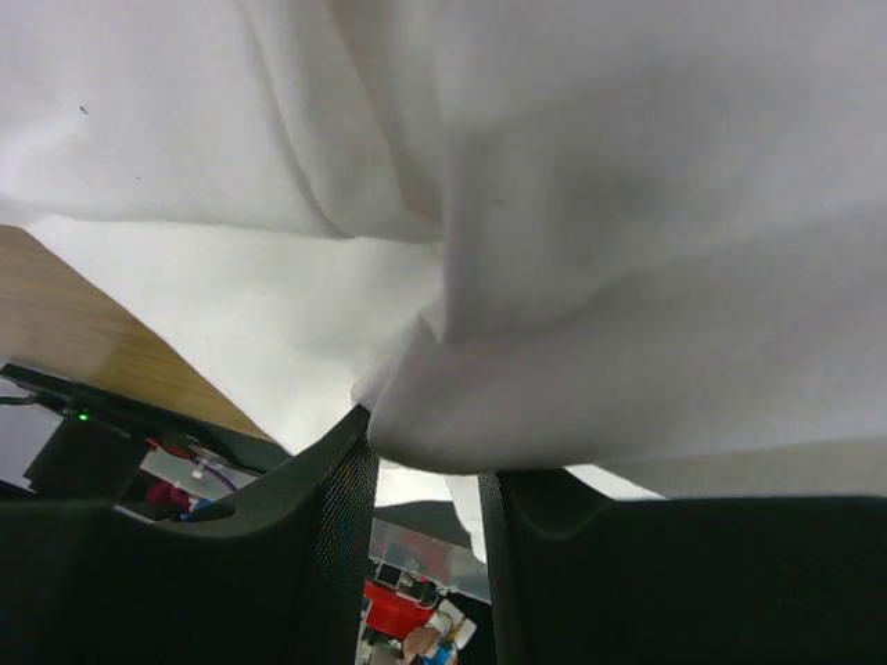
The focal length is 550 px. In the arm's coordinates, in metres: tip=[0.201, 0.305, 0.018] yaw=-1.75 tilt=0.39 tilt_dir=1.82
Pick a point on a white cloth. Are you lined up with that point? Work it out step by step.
White cloth: pixel (639, 180)
Going straight down, the gripper lands at: (430, 394)
Offset right in the picture ≈ 0.033 m
Offset up in the picture ≈ 0.084 m
Picture right, in the arm's axes = (cos(yaw), sin(yaw)) = (cos(-1.75), sin(-1.75)) = (-0.178, -0.984)
Picture up, in the arm's axes = (-sin(yaw), cos(yaw)) = (0.984, -0.178)
Move = offset right × picture right + offset up × picture up = 0.033 × (-0.178, -0.984) + 0.084 × (0.984, -0.178) = (0.077, -0.047) m
Goal = tip + move = (0.201, 0.305) + (0.077, -0.047) = (0.278, 0.258) m
Length of the move = √(0.077² + (-0.047)²) = 0.090 m
Lined up (within 0.02 m)? 0.090 ≥ 0.02, so no
